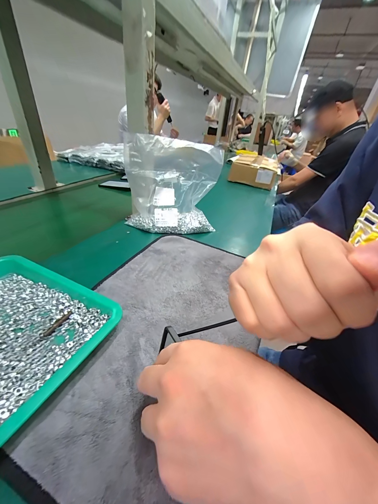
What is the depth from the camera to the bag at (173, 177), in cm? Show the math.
Opposite edges: (171, 138), (171, 233)
True size across the view ≈ 21.3 cm
Size in pixels = 233 - 138 = 95 px
Focal length ≈ 200 px
Depth = focal length * true size / size in pixels = 200 * 21.3 / 95 = 44.8 cm
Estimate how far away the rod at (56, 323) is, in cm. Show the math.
Opposite edges: (43, 337), (71, 311)
True size across the view ≈ 4.5 cm
Size in pixels = sqrt((71 - 43)^2 + (337 - 311)^2) = 38 px
Depth = focal length * true size / size in pixels = 200 * 4.5 / 38 = 23.7 cm
